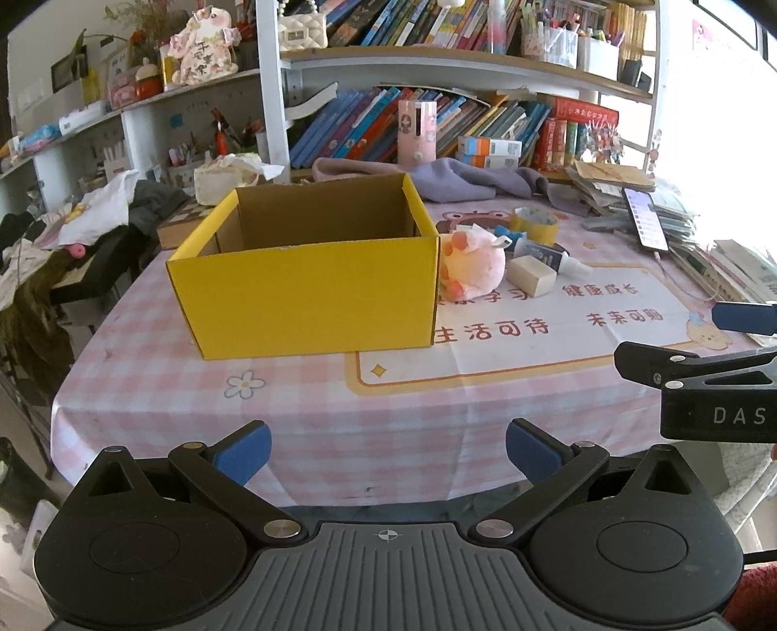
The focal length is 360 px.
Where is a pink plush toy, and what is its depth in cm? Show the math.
Location: (473, 255)
Edges: (474, 297), (476, 224)
Apparent size = sqrt((476 - 474)^2 + (297 - 224)^2) = 73 px
True size: about 8.5 cm
Depth = focal length * true size / apparent size = 360 * 8.5 / 73 = 41.9 cm
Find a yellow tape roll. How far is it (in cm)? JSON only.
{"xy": [540, 226], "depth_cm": 51.3}
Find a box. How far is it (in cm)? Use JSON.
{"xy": [322, 266], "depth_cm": 28.8}
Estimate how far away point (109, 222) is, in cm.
56.1
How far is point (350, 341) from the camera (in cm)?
34.4
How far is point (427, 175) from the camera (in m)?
0.654
